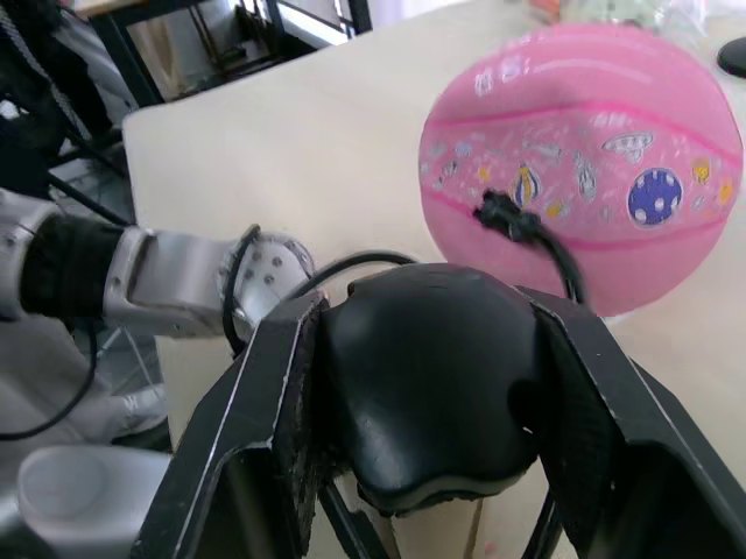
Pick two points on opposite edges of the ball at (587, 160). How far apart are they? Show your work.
True size ≈ 16.3 cm
Endpoints: (432, 108), (729, 209)
Size in pixels = √((729 − 432)² + (209 − 108)²) = 314 px
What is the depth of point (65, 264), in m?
0.243
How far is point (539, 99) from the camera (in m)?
0.221
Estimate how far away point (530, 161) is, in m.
0.222
